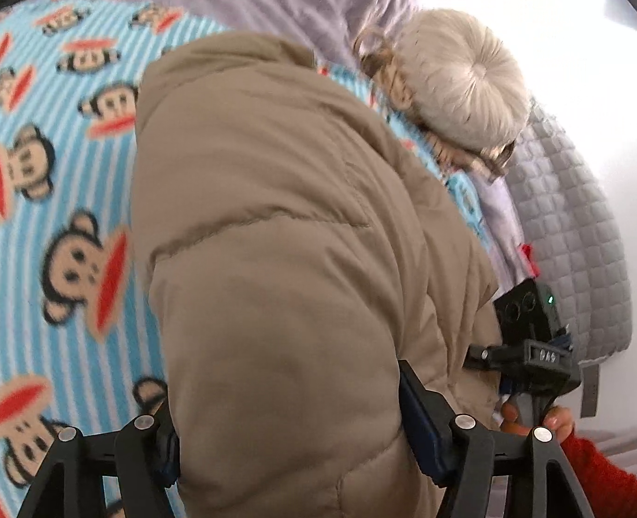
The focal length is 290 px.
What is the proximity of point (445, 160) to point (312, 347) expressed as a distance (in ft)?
2.234

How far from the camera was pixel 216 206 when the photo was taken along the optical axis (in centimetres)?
8.7

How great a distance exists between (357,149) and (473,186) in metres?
0.648

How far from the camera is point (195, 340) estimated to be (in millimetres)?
73

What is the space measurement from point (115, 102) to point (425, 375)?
0.320 m

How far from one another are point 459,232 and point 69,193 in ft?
0.878

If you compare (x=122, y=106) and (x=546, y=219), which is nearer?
(x=122, y=106)

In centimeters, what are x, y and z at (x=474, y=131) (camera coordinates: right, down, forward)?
(35.7, -30.0, 54.3)

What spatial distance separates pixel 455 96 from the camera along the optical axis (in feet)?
1.628

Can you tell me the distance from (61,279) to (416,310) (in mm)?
205

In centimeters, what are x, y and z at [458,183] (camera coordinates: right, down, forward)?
(33.0, -18.4, 60.7)

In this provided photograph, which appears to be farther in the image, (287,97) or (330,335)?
(287,97)

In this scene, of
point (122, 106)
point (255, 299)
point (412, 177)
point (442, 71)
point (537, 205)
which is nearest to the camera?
point (255, 299)

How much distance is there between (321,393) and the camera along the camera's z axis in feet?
0.240

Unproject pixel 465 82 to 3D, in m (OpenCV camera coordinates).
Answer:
(0.326, -0.399, 0.487)

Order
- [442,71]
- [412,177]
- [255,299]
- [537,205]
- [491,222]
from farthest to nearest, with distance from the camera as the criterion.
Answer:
[537,205]
[491,222]
[442,71]
[412,177]
[255,299]

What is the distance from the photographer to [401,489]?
0.075 meters

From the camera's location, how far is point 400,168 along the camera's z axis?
0.156m

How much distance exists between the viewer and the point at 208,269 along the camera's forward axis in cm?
8.0

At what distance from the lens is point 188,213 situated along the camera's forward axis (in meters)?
0.088

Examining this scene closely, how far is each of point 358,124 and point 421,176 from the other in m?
0.052

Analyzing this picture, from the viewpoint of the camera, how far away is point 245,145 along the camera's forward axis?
99 mm

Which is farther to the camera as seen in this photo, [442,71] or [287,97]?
[442,71]
